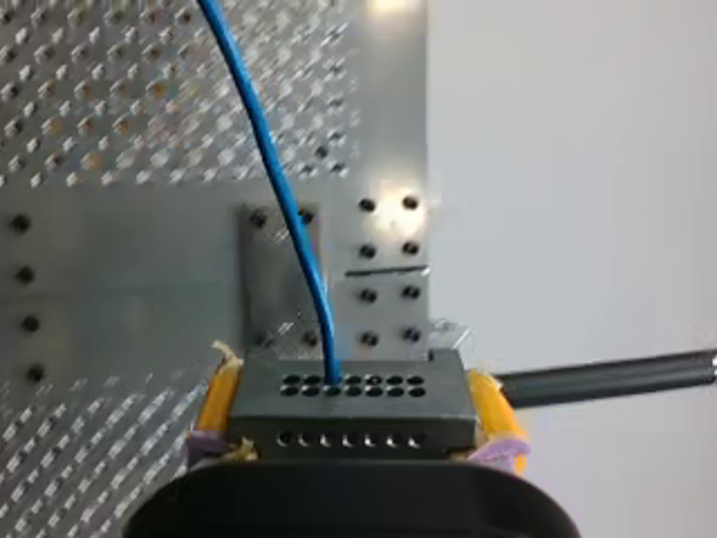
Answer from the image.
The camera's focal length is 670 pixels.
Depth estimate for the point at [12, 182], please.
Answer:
39.6cm
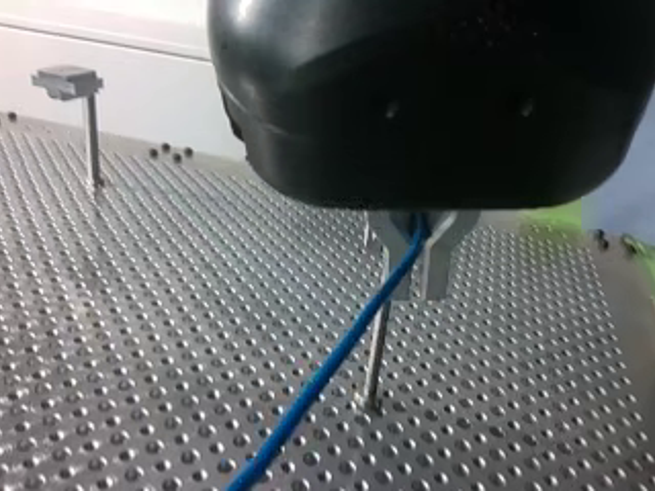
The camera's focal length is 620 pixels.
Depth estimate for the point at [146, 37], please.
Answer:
126.2cm
